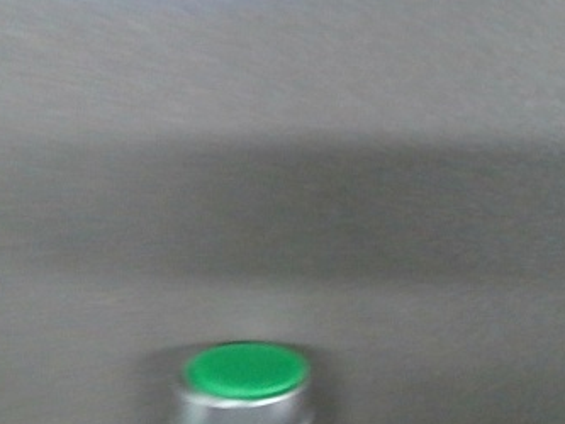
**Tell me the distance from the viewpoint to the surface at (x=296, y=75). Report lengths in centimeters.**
13.8 centimeters.

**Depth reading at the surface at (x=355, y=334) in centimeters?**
15.0 centimeters.

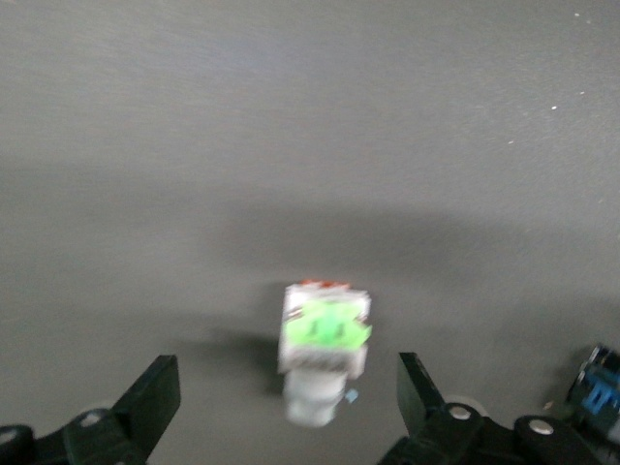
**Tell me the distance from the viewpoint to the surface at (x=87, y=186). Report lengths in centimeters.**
17.4 centimeters.

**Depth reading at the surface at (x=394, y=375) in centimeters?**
20.6 centimeters.

